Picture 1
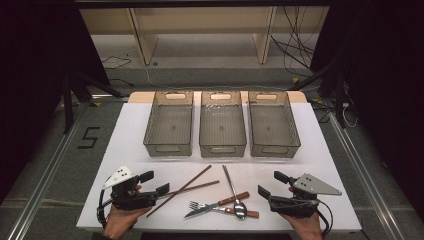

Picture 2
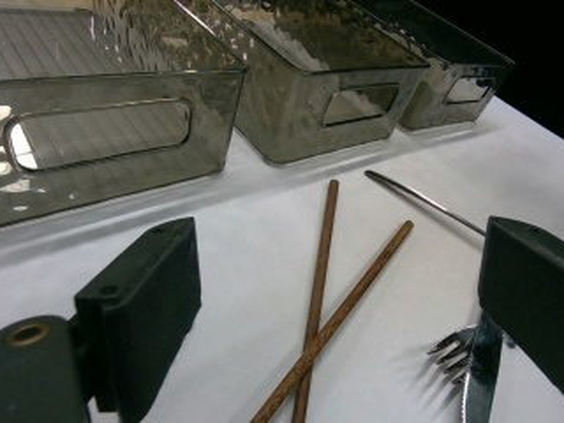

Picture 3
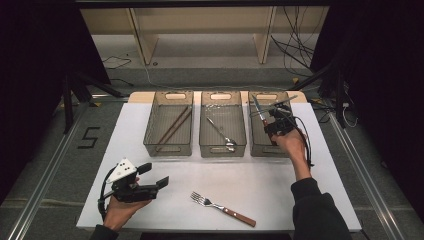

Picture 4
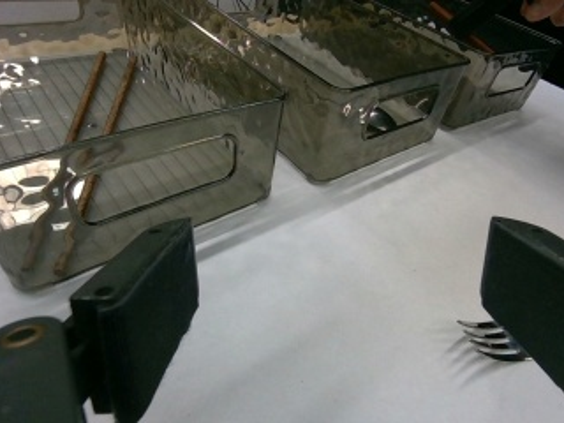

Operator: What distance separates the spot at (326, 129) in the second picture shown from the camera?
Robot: 28.9 centimeters
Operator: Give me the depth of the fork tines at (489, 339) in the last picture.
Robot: 19.8 centimeters
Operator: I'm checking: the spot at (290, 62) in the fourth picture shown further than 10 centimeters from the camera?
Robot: Yes
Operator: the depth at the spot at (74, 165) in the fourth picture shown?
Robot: 16.1 centimeters
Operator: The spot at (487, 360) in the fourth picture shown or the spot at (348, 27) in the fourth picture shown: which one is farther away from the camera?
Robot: The spot at (348, 27) in the fourth picture shown
